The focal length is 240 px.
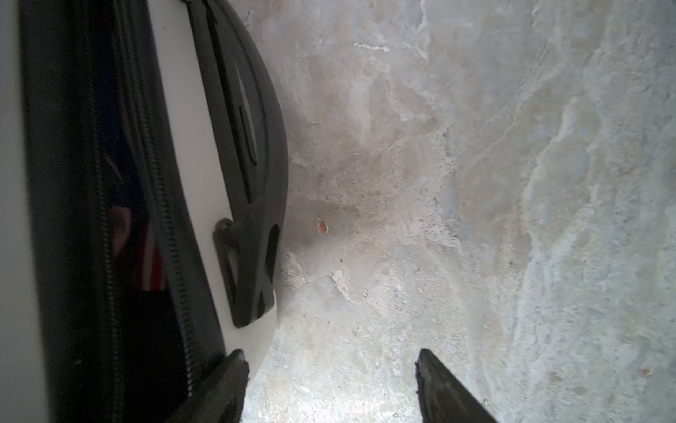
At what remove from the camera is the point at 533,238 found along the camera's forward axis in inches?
5.77

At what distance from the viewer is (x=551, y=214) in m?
0.145

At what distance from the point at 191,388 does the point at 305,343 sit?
11.4 cm

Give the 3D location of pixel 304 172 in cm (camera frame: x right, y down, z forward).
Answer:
(-1.7, -3.8, 18.2)

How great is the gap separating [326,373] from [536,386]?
13.2 centimetres

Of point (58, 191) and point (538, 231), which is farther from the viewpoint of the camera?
point (538, 231)

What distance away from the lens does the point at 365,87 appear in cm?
17.2

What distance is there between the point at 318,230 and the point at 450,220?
9.1cm

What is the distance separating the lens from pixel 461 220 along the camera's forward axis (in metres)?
0.156

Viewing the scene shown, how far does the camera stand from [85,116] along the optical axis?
7.9cm

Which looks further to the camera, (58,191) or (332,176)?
(332,176)

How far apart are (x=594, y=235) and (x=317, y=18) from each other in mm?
230

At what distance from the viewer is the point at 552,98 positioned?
0.481 feet

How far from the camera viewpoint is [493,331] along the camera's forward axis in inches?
5.91

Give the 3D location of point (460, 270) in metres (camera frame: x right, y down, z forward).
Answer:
(0.088, 0.027, 0.155)

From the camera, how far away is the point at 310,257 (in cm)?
17.9

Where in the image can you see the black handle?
(252, 183)
